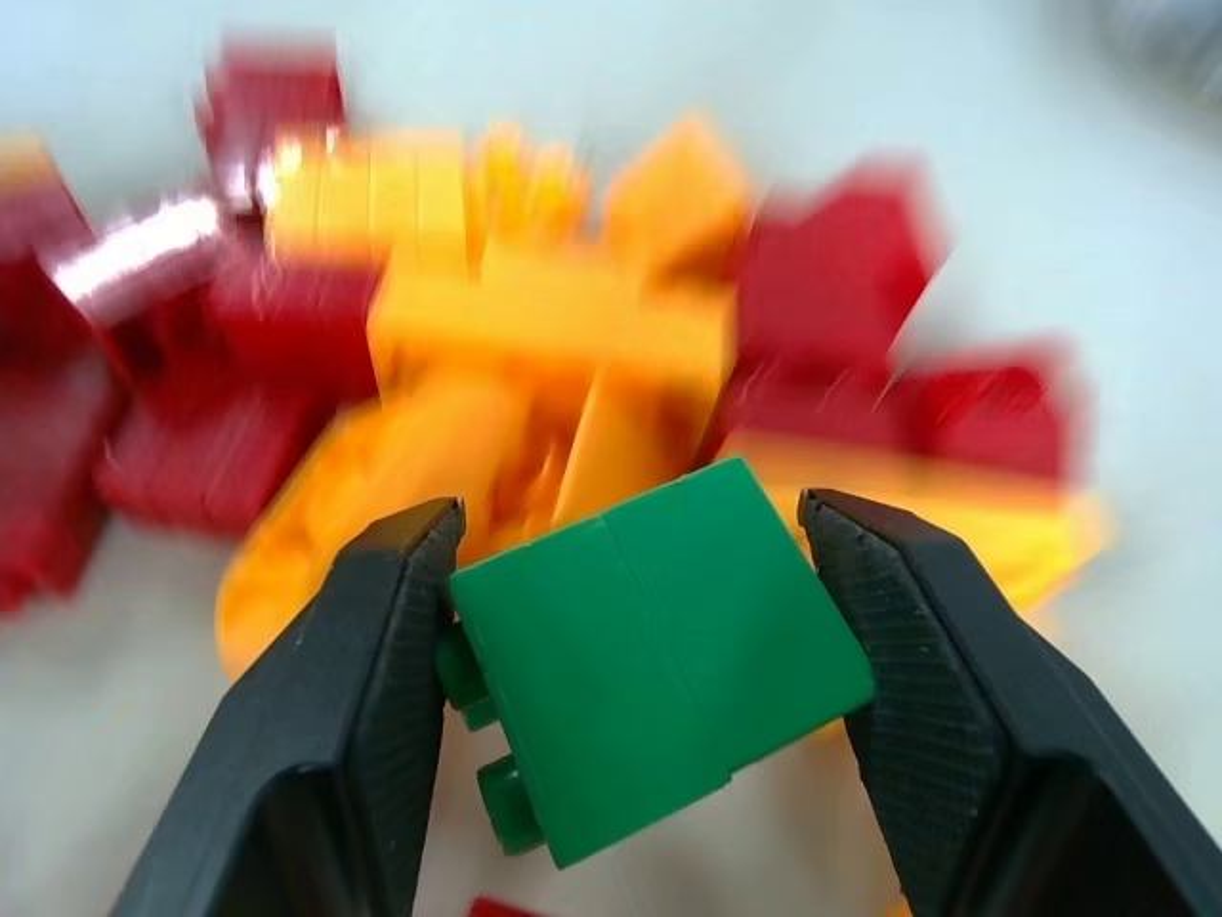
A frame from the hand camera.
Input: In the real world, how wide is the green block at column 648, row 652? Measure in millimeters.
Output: My estimate is 37 mm.
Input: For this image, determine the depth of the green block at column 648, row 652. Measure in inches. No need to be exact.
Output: The depth is 3 in.
